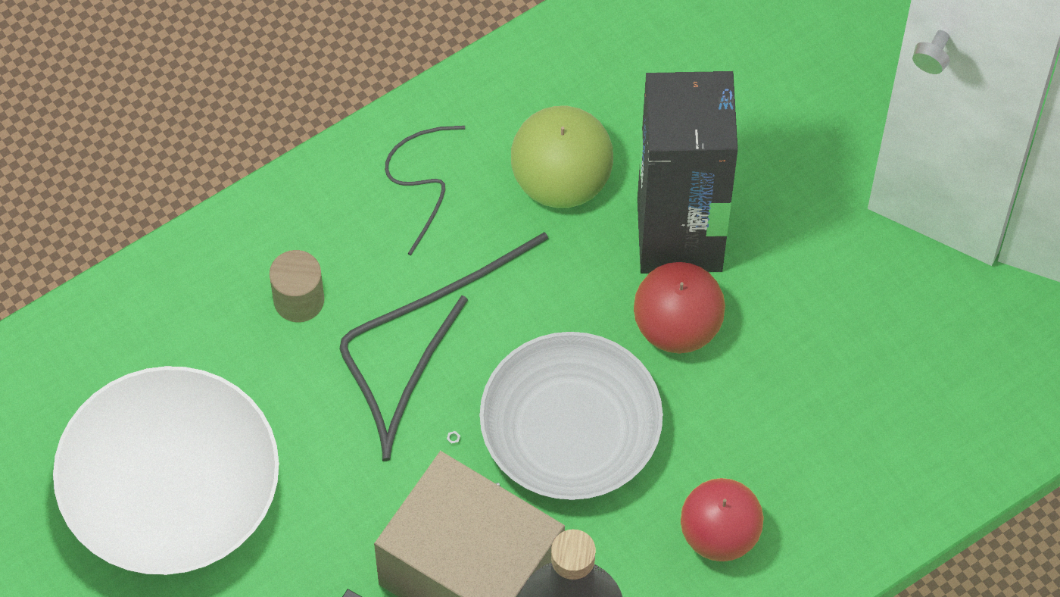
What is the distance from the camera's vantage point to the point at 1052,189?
8.183 feet

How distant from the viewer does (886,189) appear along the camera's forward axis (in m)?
2.602

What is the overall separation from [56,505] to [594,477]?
423mm

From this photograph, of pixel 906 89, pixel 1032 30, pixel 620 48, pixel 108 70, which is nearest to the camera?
pixel 1032 30

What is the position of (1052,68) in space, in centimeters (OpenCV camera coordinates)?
(37.9, -16.7, 234.7)

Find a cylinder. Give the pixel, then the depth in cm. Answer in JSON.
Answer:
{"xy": [297, 285], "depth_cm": 256.0}

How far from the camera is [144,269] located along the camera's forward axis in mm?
2622

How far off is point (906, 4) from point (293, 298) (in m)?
0.589

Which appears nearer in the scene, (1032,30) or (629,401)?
(1032,30)

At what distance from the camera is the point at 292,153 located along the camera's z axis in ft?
8.755

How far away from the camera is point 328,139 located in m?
2.674

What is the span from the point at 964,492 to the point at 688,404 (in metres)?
0.228

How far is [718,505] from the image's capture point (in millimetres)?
2470

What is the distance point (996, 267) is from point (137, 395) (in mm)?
701

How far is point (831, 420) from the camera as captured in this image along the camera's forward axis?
2565mm

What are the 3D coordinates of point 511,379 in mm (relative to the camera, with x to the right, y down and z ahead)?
(-15, 64, 2561)

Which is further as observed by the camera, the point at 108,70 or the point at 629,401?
the point at 108,70

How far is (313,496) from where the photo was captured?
2.536m
